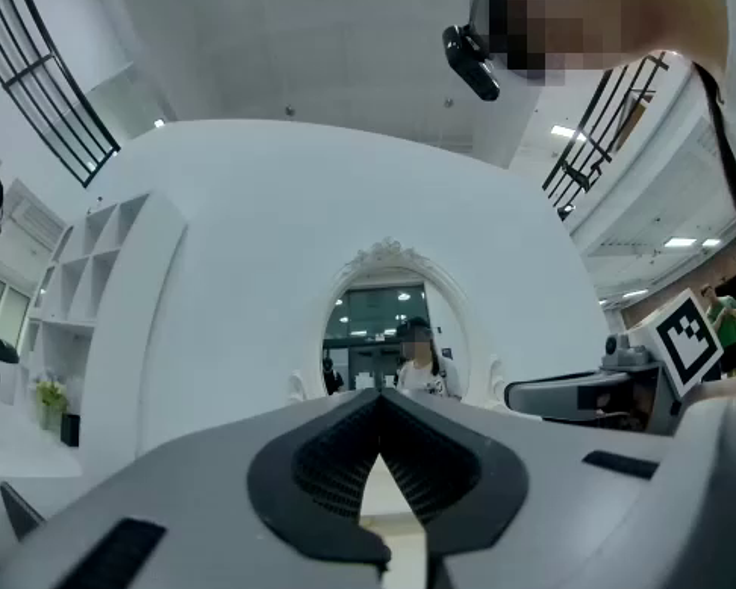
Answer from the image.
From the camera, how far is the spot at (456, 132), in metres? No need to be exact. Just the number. 3.60
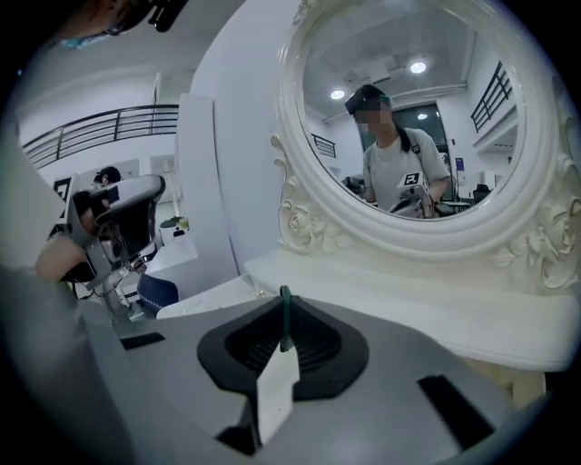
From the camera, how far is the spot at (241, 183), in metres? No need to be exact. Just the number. 0.61
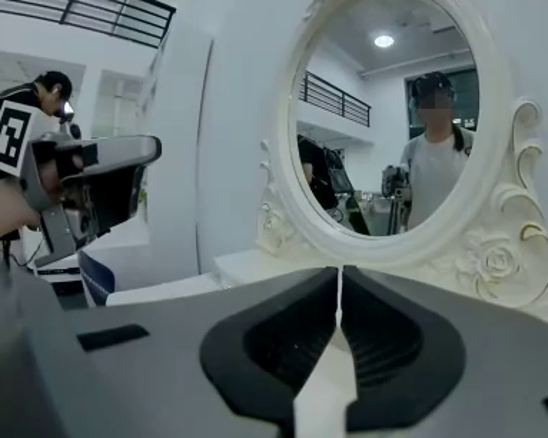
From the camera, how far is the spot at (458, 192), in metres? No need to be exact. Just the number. 0.24
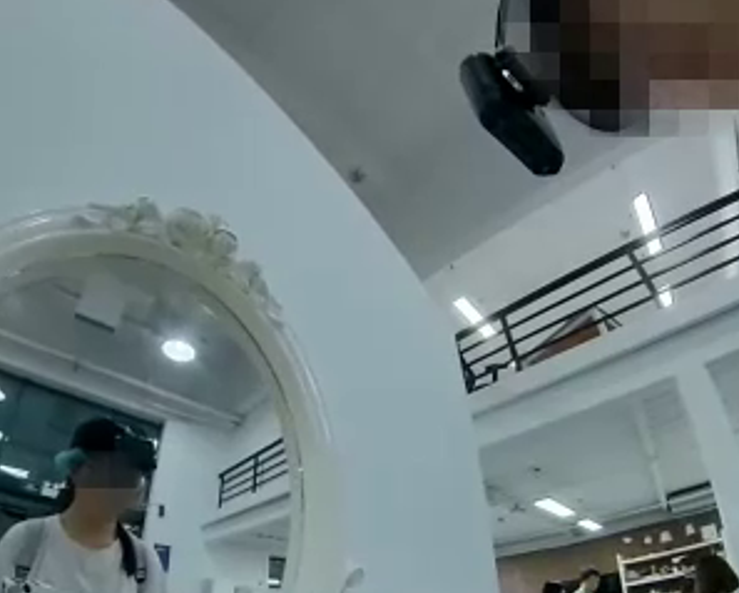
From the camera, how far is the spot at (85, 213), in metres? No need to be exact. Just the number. 0.40
